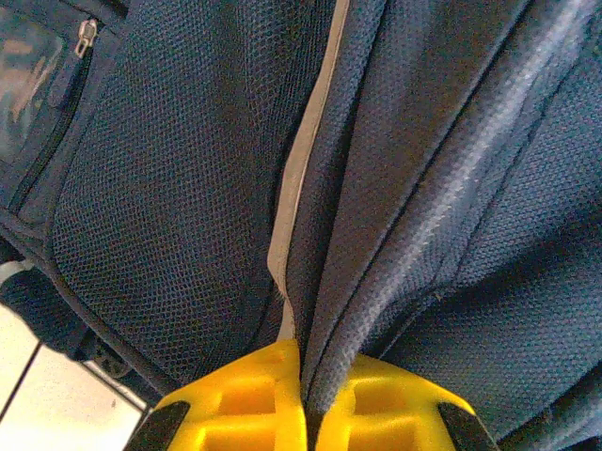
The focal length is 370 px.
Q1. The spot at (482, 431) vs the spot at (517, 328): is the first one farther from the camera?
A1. No

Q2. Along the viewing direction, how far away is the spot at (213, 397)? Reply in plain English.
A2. The camera is separated from the spot at (213, 397) by 66mm.

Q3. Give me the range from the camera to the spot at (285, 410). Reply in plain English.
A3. In camera coordinates, the spot at (285, 410) has a depth of 61mm.

